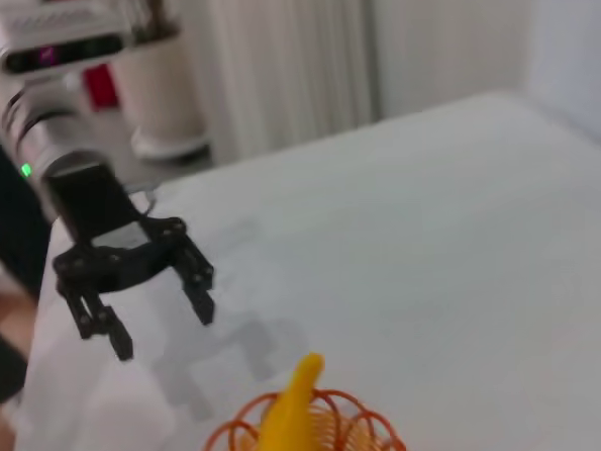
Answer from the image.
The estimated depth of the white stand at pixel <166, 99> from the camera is 232.2cm.
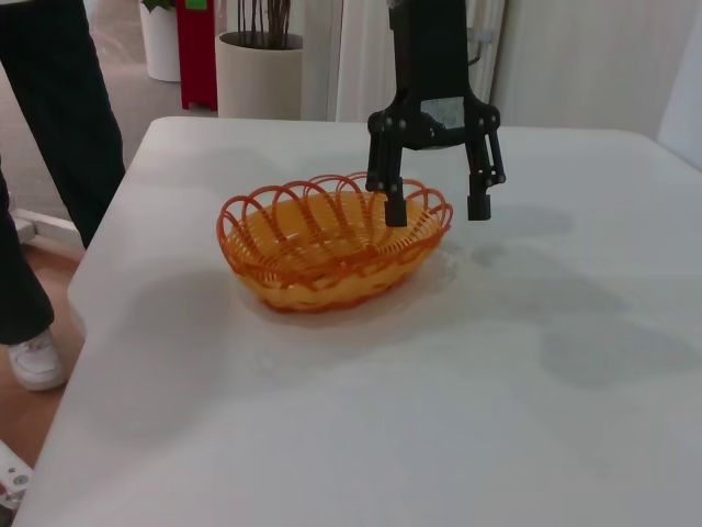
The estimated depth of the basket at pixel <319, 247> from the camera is 51.1cm.
